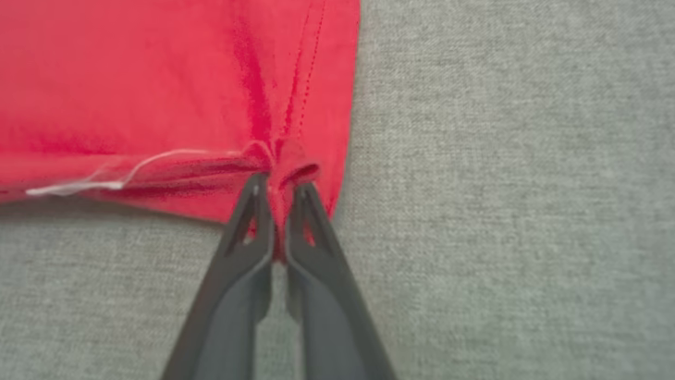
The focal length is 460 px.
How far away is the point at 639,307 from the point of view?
11.2cm

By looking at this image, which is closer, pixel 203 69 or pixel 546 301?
pixel 546 301

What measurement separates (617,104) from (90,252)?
6.02 inches

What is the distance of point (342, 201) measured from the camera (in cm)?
12.6

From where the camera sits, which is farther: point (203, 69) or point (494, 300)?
point (203, 69)

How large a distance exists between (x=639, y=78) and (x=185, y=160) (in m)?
0.128

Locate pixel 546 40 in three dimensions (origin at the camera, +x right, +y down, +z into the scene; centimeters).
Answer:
(6.3, -4.5, 14.4)

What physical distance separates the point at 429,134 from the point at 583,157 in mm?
38

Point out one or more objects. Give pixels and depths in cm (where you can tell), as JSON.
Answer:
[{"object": "white thread", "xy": [116, 184]}, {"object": "garment", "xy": [42, 17], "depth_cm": 15.6}]

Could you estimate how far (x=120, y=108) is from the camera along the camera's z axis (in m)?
0.133

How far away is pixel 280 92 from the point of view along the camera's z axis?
12.6 centimetres

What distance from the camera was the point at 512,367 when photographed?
10.9 centimetres

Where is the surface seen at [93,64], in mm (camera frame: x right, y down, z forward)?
(-84, -43, 143)

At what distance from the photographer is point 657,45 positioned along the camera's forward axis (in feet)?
0.462

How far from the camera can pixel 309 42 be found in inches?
5.39

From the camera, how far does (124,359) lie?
0.114m

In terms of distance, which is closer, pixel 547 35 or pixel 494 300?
pixel 494 300

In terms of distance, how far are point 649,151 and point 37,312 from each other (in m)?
0.169
